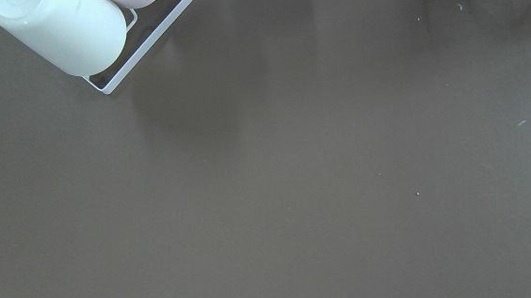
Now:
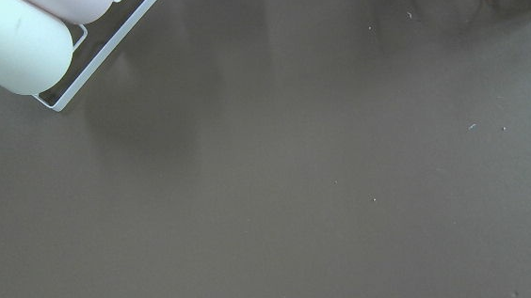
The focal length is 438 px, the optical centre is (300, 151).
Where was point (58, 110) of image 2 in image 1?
[107, 93]
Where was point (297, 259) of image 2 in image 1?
[337, 250]
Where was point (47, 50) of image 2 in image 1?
[103, 33]
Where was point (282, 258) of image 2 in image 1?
[322, 248]
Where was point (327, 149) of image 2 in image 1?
[370, 140]
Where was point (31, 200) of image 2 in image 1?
[79, 180]
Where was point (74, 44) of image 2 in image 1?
[126, 29]
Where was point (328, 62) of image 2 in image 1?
[374, 53]
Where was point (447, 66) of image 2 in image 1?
[498, 60]
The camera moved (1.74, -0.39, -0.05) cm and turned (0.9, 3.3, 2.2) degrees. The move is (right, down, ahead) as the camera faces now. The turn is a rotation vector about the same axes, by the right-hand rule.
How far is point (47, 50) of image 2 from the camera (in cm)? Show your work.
Same point in image 1: (103, 33)
Lens distortion: small
With the camera's turn undone = (103, 33) rotated by (-0.9, -3.3, -2.2) degrees = (68, 45)
Shift in x = 68 - 47 = 21 px
Pixels from centre = 68 - 300 = -232 px
Depth = (focal length · move right - pixels from centre · move ahead) / shift = (438 · 1.74 - (-232) · (-0.05)) / 21 = (762.12 - 11.6) / 21 = 750.52 / 21 = 35.7 cm
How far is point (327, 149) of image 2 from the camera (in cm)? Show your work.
Same point in image 1: (370, 140)
Lens distortion: small
With the camera's turn undone = (370, 140) rotated by (-0.9, -3.3, -2.2) degrees = (344, 145)
Shift in x = 344 - 327 = 17 px
Pixels from centre = 344 - 300 = 44 px
Depth = (focal length · move right - pixels from centre · move ahead) / shift = (438 · 1.74 - 44 · (-0.05)) / 17 = (762.12 - (-2.2)) / 17 = 764.32 / 17 = 45.0 cm
